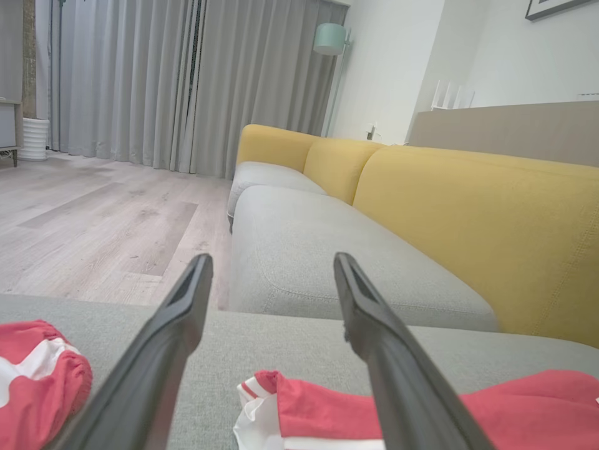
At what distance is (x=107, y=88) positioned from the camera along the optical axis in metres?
3.04

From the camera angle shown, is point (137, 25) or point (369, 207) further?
point (137, 25)

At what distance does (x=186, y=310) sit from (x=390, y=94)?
7.668 ft

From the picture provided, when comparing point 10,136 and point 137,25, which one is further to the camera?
point 137,25

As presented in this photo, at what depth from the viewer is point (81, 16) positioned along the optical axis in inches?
110.82

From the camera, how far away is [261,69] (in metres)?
3.33

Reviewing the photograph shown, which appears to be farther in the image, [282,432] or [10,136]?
[10,136]

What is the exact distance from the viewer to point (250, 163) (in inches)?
94.89

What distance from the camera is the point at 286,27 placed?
327.9 cm

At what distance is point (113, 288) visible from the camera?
3.197 ft

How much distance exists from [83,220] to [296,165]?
69.50 inches

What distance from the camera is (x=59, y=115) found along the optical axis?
9.785ft

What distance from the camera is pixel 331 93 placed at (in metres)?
3.48

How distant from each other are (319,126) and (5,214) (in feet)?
10.03

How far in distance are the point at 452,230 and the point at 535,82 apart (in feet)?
3.31

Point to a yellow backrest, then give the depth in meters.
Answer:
(496, 232), 0.795 meters

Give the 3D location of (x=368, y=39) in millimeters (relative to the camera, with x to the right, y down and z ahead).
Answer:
(578, -1568, 2680)

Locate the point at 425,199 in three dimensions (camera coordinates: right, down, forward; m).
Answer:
(0.432, -0.086, 1.102)
